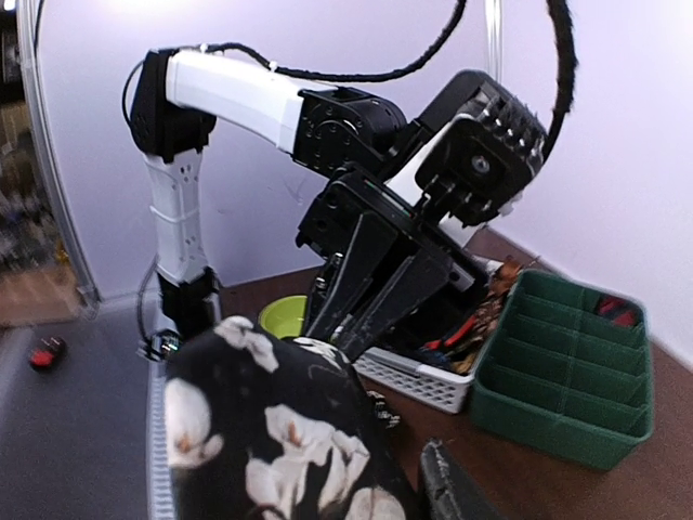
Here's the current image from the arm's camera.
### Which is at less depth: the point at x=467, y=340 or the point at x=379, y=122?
The point at x=379, y=122

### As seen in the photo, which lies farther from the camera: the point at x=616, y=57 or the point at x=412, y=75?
The point at x=412, y=75

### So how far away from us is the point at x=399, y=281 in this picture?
Approx. 6.2 in

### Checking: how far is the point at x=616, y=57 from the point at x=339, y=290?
Approx. 29.1 in

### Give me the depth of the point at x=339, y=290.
Approx. 5.8 in

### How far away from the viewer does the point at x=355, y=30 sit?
Approx. 26.0 in

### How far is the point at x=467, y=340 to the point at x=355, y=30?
Approx. 24.7 in

